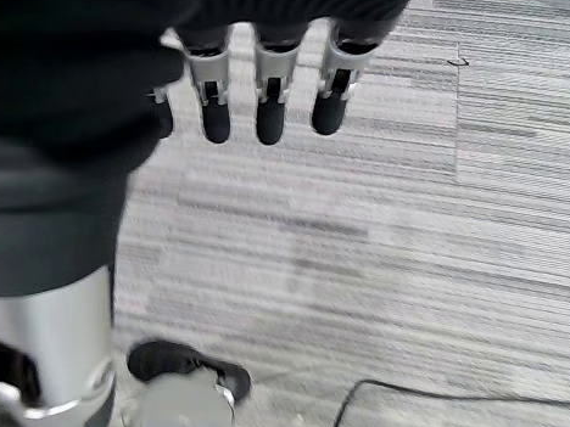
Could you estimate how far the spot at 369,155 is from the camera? 0.683 m
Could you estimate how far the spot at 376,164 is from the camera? 0.678 m
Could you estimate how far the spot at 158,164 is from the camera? 0.657 m
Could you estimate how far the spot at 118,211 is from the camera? 0.074 m
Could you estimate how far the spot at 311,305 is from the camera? 0.587 m
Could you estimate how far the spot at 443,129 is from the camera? 0.709 m
